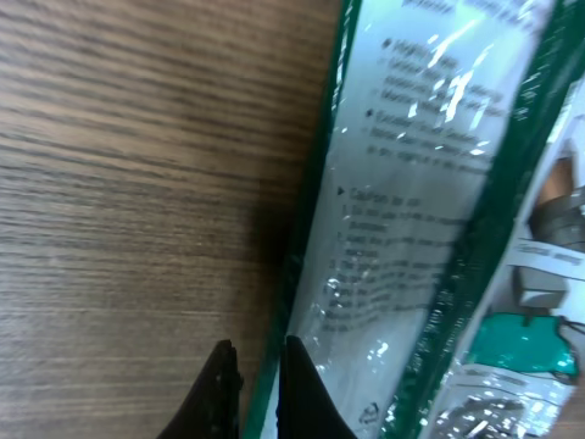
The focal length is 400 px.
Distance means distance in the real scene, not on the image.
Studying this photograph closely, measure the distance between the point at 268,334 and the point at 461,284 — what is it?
2.46 inches

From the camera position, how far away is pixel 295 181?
107 millimetres

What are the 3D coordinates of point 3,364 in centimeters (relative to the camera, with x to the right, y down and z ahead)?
(-7.4, 3.7, 9.4)

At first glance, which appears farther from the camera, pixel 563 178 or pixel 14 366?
pixel 563 178

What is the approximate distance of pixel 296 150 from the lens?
105mm

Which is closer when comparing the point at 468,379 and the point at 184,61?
the point at 184,61

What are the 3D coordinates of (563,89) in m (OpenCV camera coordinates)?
(0.073, -0.035, 0.113)

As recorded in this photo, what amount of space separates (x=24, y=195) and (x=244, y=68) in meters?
0.059

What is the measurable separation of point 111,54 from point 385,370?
0.386ft

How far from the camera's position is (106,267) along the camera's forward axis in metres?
0.097

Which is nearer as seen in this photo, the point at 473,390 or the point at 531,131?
the point at 531,131

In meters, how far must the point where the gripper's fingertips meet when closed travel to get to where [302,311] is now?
0.022

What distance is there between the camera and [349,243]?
0.109 metres

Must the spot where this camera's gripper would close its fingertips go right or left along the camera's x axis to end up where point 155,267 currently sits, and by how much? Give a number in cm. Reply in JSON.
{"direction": "left", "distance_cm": 2.7}

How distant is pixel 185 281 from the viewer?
4.14 inches

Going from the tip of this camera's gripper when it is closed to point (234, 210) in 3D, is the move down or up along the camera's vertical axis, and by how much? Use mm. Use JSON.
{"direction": "up", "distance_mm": 36}

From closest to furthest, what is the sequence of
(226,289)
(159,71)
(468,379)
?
(159,71), (226,289), (468,379)

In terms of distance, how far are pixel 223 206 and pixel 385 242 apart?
46 mm

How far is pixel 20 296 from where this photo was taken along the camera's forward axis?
0.091m

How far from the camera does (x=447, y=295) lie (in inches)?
5.05

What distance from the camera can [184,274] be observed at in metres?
0.104

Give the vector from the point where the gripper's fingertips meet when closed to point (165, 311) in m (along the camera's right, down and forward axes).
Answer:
(-0.026, -0.009, 0.011)

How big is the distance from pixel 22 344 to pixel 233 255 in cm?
5.8

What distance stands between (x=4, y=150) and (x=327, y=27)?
3.14 inches

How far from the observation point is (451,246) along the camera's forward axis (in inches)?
4.82

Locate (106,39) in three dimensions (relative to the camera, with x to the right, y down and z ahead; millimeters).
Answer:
(-40, -39, 82)

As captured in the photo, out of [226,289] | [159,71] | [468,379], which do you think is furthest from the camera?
[468,379]
